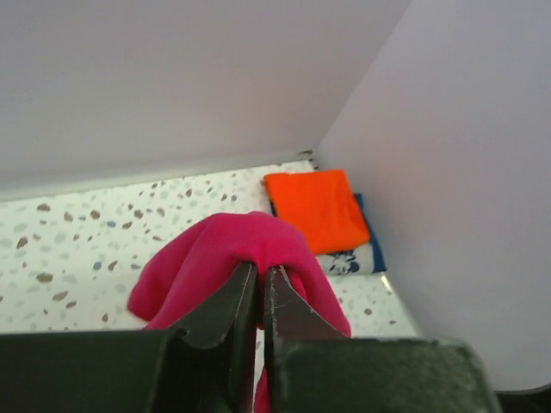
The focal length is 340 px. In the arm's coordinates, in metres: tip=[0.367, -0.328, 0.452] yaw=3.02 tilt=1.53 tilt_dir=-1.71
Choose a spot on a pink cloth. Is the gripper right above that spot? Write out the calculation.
Pink cloth: pixel (195, 262)
Going straight down, the gripper lands at: (262, 264)
Gap right in the image ~ -0.029 m
Gap up in the image ~ -0.005 m
Image right, in the arm's axes = (cos(yaw), sin(yaw)) = (cos(3.02), sin(3.02)) = (-0.993, 0.121)
Image up, in the arm's axes = (-sin(yaw), cos(yaw)) = (-0.121, -0.993)
Move = gap right * image right + gap up * image up = -0.029 * (-0.993, 0.121) + (-0.005) * (-0.121, -0.993) = (0.029, 0.001) m
New position = tip + move = (0.367, -0.328) + (0.029, 0.001) = (0.396, -0.327) m
Distance to move = sqrt(0.029**2 + 0.001**2) = 0.029 m
Lined up (within 0.02 m)? 0.029 >= 0.02, so no
